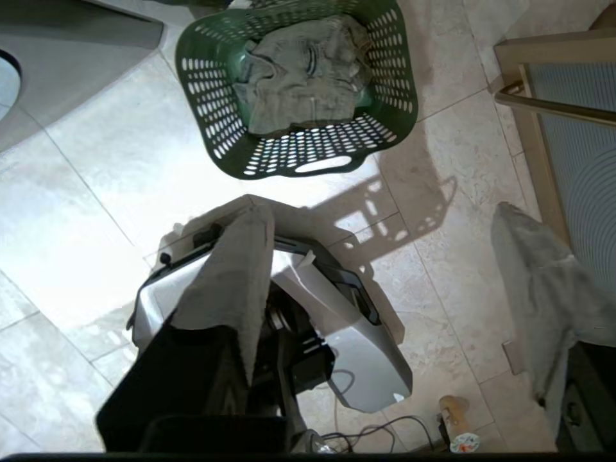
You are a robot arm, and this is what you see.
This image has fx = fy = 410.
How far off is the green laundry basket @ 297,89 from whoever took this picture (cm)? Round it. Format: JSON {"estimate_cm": 93}
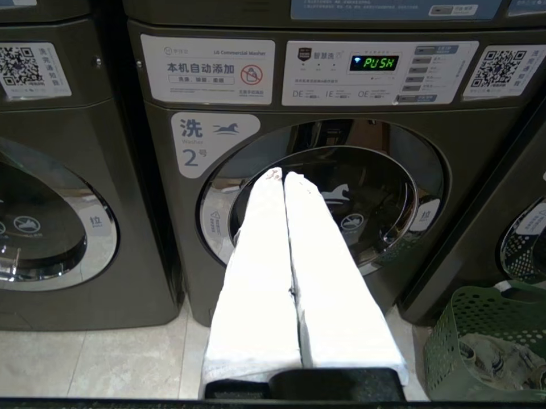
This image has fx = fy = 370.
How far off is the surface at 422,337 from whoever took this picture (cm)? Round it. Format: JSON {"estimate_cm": 128}
